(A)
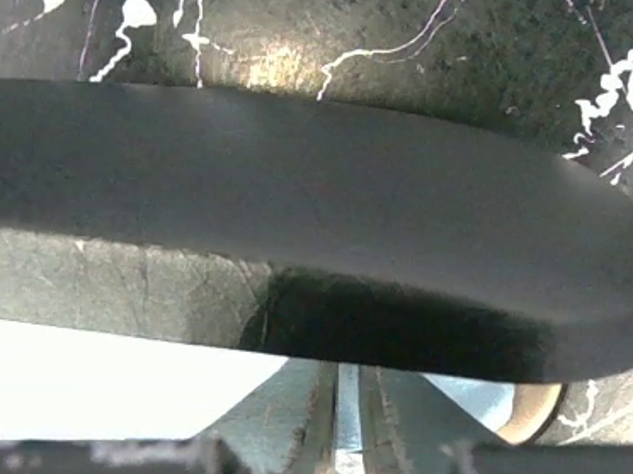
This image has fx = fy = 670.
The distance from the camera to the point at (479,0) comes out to 13 centimeters.
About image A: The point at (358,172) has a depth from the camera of 8 centimeters.
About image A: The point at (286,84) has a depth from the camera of 15 centimeters.
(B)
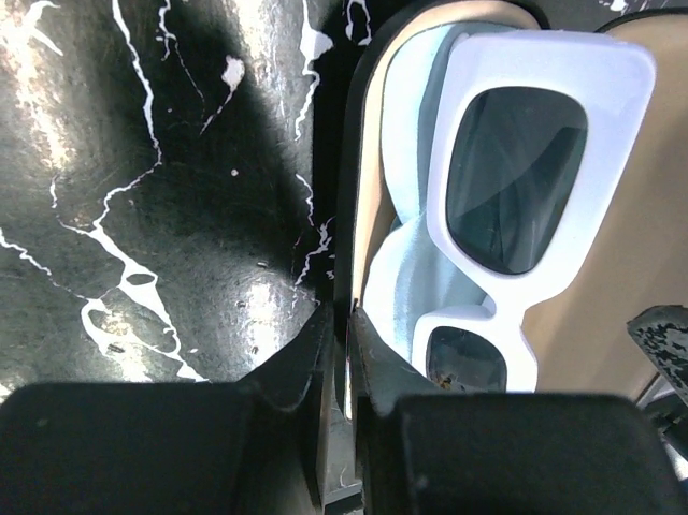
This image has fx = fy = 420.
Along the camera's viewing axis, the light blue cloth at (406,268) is 14 centimeters out.
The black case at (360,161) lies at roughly 11 centimeters from the camera.
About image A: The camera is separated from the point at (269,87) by 15 centimeters.
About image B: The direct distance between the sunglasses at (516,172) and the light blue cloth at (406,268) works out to 5 centimeters.
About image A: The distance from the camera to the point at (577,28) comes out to 13 centimeters.
